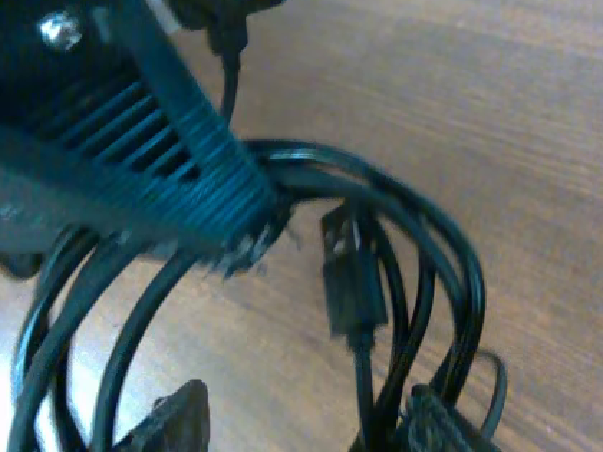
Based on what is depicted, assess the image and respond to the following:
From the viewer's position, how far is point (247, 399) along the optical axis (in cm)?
27.6

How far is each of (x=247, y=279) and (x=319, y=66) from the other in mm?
200

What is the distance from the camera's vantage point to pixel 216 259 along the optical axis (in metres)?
0.090

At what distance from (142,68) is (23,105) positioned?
0.078 ft

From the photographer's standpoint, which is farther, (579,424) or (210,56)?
(210,56)

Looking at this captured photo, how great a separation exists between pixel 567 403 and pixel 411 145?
0.190m

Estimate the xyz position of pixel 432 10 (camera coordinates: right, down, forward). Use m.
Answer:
(0.112, -0.184, 0.397)

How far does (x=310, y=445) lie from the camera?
9.96 inches

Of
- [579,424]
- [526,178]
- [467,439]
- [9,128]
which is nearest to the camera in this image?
[467,439]

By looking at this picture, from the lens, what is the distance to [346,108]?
36.9 cm

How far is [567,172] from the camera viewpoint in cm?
28.9

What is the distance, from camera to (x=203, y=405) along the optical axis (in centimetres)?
8.9

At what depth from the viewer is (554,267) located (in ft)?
0.862

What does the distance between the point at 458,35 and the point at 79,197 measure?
1.197 ft

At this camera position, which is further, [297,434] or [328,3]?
[328,3]

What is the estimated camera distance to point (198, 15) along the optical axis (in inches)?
6.33

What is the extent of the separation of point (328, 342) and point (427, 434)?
20.5cm

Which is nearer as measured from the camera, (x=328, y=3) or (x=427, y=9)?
(x=427, y=9)

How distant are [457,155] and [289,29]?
217 mm

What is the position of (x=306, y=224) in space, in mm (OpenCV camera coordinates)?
(4, -1, 326)

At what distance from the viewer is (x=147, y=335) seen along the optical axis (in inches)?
12.51

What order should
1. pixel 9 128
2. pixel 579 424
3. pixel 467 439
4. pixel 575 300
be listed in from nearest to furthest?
pixel 467 439
pixel 9 128
pixel 579 424
pixel 575 300

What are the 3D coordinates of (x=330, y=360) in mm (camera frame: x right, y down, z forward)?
(17, 80, 273)
